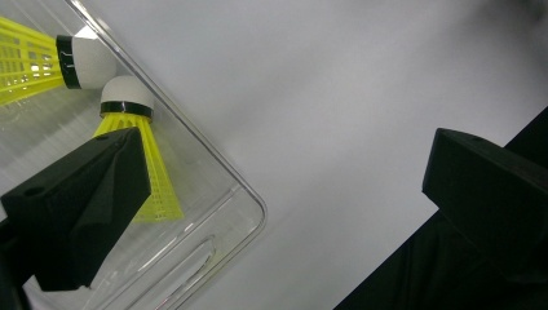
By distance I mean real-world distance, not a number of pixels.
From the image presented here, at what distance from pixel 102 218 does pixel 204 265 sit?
0.144 meters

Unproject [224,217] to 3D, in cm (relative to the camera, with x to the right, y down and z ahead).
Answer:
(-3.4, 4.4, 19.4)

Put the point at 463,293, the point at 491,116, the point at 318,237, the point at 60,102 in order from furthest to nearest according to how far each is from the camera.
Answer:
1. the point at 463,293
2. the point at 491,116
3. the point at 318,237
4. the point at 60,102

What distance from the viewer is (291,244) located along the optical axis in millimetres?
209

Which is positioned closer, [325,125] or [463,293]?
[325,125]

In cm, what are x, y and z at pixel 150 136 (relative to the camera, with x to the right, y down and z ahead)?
(-6.6, -1.0, 15.1)

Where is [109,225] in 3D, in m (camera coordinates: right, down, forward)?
(-0.041, 0.018, 0.069)

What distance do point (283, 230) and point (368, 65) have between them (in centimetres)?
13.7

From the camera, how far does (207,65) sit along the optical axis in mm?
178

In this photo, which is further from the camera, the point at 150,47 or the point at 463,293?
the point at 463,293

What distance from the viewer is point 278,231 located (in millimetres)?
205

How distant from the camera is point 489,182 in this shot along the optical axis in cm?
6.8

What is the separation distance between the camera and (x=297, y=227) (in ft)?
0.684

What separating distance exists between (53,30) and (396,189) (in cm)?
25.3

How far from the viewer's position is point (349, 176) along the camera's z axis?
0.699ft

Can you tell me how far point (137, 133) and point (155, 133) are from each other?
9.7 centimetres

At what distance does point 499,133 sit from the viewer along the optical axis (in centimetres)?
24.2

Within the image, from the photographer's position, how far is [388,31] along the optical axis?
8.03 inches

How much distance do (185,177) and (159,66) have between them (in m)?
0.072

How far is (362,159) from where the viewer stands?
214 millimetres

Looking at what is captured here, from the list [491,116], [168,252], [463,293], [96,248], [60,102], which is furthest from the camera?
[463,293]

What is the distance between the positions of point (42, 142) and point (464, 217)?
208 mm

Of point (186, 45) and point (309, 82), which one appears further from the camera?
point (309, 82)
